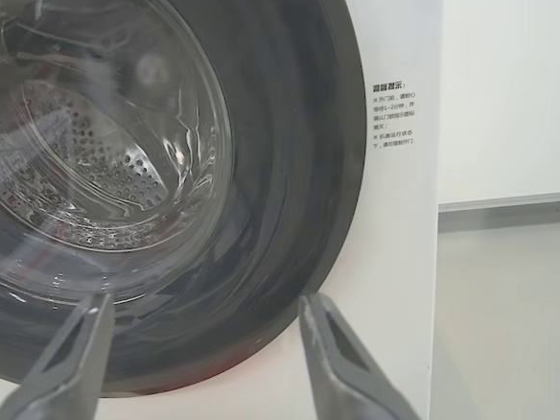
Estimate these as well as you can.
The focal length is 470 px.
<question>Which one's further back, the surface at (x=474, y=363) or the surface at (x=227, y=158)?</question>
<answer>The surface at (x=474, y=363) is further.</answer>
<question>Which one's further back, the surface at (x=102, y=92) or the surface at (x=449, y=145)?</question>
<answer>The surface at (x=449, y=145) is further.</answer>
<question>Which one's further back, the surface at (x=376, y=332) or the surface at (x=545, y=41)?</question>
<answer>The surface at (x=545, y=41) is further.</answer>
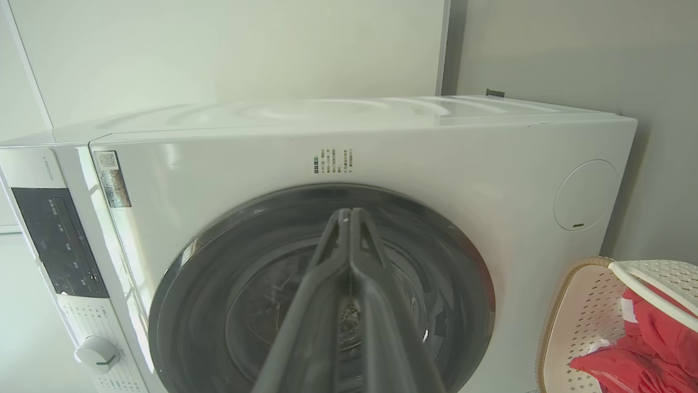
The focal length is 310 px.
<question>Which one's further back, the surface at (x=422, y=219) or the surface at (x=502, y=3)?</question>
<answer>The surface at (x=502, y=3) is further.</answer>
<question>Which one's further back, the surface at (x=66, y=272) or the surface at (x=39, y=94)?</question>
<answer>The surface at (x=39, y=94) is further.</answer>
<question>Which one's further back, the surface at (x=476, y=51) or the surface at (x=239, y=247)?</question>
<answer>The surface at (x=476, y=51) is further.</answer>
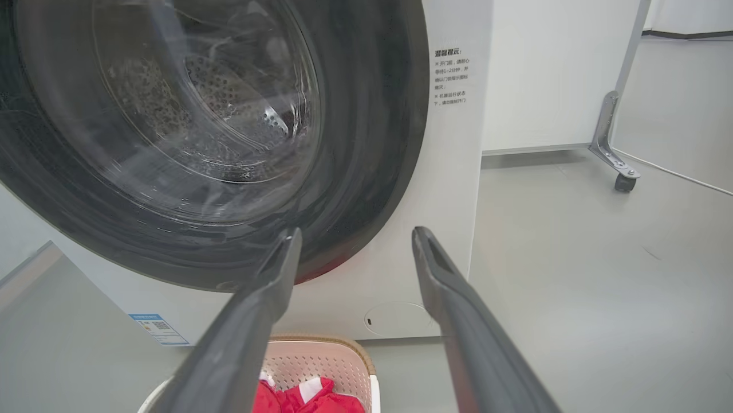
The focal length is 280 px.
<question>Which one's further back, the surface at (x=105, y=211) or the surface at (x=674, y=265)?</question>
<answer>The surface at (x=674, y=265) is further.</answer>
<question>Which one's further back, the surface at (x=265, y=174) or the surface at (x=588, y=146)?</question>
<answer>The surface at (x=588, y=146) is further.</answer>
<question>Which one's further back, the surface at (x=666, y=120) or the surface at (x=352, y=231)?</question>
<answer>The surface at (x=666, y=120) is further.</answer>
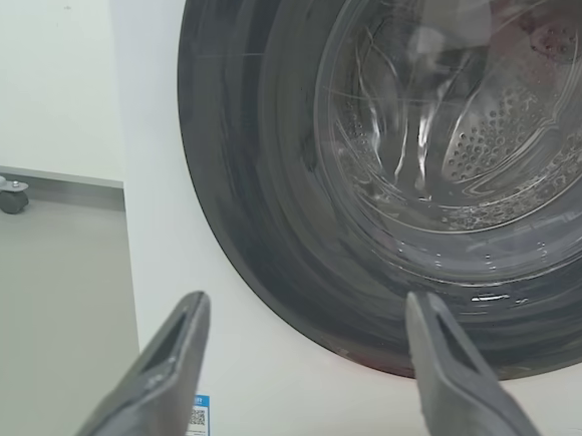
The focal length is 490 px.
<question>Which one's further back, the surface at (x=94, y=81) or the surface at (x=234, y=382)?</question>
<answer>The surface at (x=94, y=81) is further.</answer>
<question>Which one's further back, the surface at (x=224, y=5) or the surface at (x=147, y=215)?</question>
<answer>The surface at (x=147, y=215) is further.</answer>
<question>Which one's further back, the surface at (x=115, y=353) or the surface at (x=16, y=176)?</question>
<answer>The surface at (x=16, y=176) is further.</answer>
